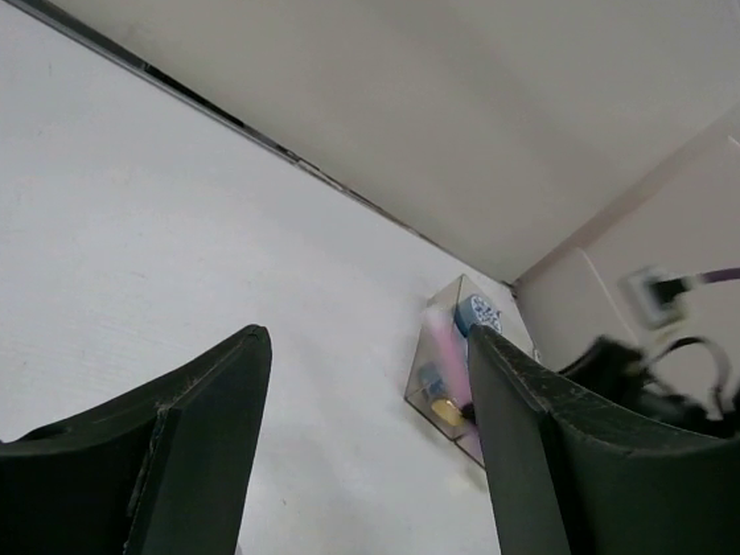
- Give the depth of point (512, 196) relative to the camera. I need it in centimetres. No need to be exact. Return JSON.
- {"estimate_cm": 88}
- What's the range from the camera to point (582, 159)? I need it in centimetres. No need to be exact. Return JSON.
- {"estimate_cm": 85}
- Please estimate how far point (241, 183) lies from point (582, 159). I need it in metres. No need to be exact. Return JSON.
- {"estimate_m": 0.57}
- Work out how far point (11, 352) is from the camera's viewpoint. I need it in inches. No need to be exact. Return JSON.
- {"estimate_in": 12}
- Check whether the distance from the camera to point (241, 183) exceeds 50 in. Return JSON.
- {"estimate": false}
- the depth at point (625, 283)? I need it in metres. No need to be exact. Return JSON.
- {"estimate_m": 0.91}
